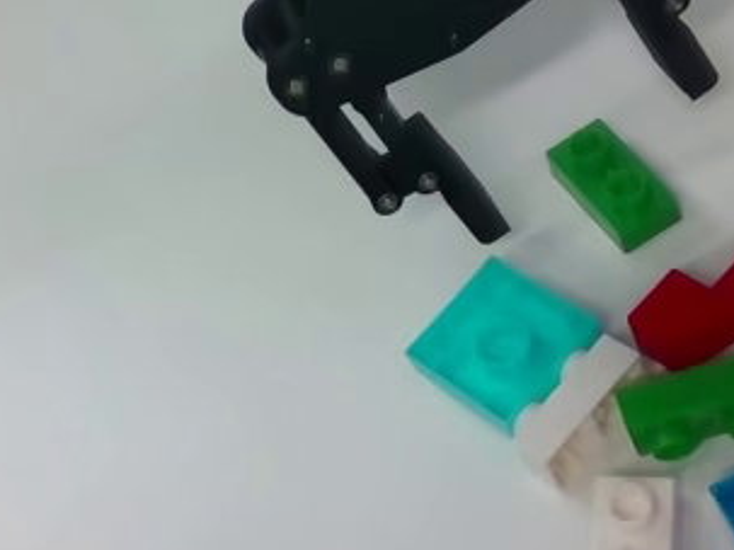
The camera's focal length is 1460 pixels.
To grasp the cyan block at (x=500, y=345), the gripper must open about 0.03 meters.
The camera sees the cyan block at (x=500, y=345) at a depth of 0.33 meters.
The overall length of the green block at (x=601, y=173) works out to 0.03 meters.
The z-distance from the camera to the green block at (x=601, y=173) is 0.35 meters.
